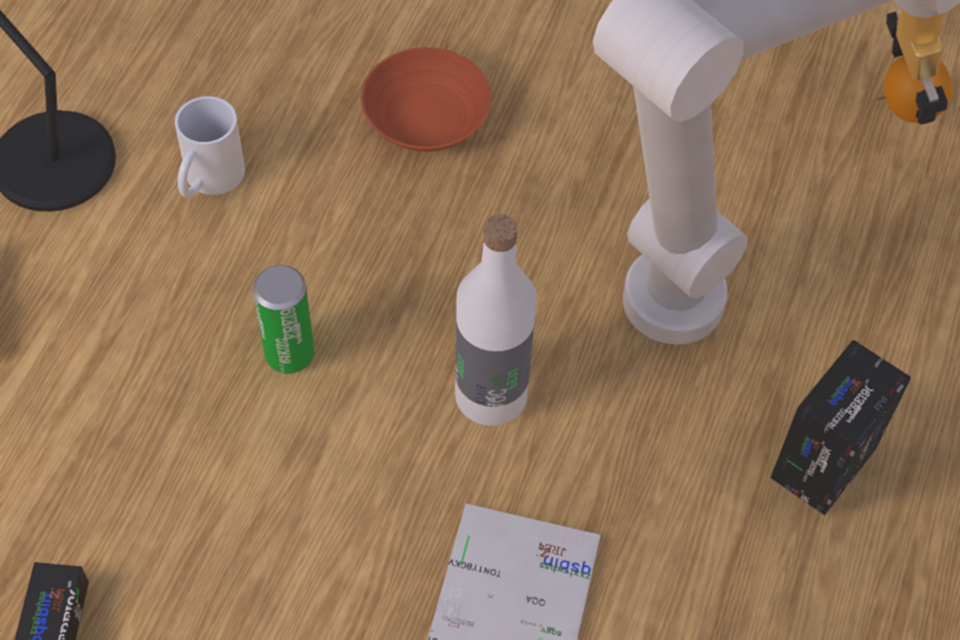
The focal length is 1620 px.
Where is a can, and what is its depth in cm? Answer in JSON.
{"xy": [284, 318], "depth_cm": 160.3}
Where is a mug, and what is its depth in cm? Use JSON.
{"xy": [211, 158], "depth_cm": 176.5}
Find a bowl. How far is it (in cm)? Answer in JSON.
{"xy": [426, 98], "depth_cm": 189.6}
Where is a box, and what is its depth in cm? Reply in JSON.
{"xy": [839, 426], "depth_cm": 150.9}
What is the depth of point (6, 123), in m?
1.868
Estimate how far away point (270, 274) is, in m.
1.605
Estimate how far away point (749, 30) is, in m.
1.340
